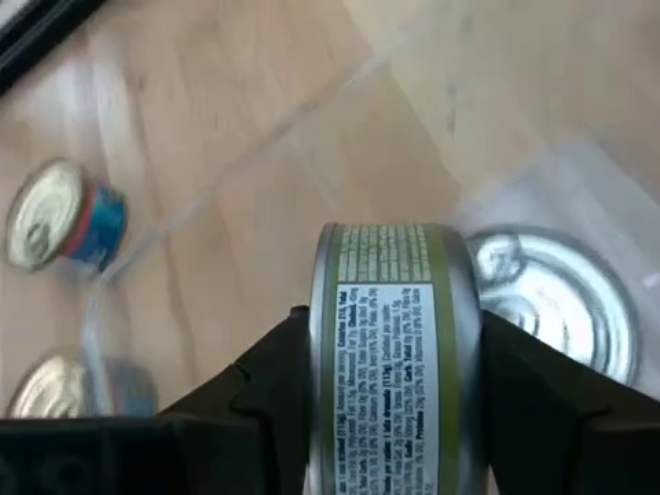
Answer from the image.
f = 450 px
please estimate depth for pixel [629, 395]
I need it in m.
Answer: It's 0.062 metres away.
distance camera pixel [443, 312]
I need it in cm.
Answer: Depth: 8.1 centimetres.
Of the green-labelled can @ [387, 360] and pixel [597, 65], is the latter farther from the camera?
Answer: yes
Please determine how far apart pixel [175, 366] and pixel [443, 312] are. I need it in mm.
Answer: It comes to 238 millimetres.
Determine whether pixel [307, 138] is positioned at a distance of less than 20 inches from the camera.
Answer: yes
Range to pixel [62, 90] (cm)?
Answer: 45.4 centimetres or so.
